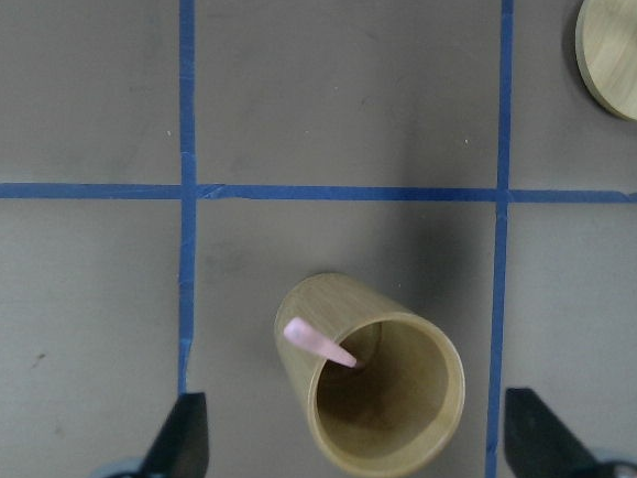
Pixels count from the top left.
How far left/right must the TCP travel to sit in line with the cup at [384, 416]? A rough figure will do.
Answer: Best guess: 0.03 m to the right.
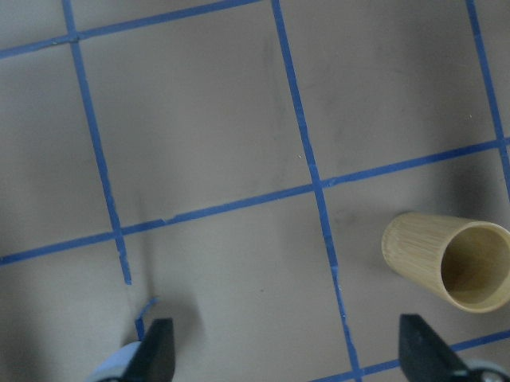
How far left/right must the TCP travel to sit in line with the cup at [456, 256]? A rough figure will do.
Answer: Best guess: 0.21 m to the right.
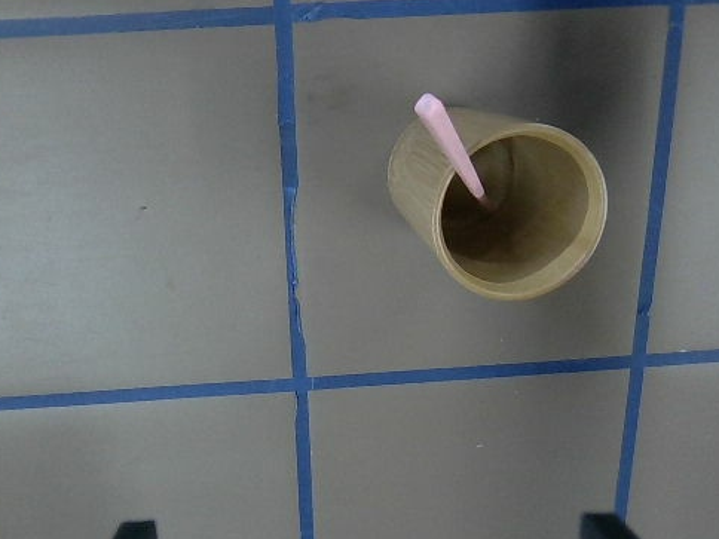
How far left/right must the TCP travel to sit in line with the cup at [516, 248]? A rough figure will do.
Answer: Best guess: 0.10 m to the right.
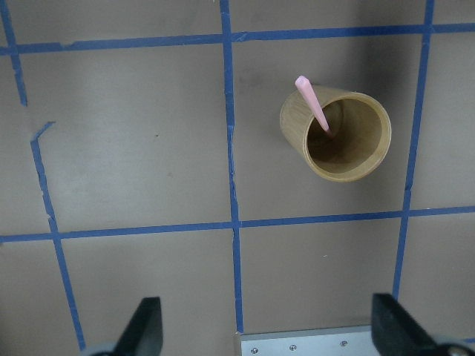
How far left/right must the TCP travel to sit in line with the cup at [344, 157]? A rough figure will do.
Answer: Best guess: 0.10 m to the right.
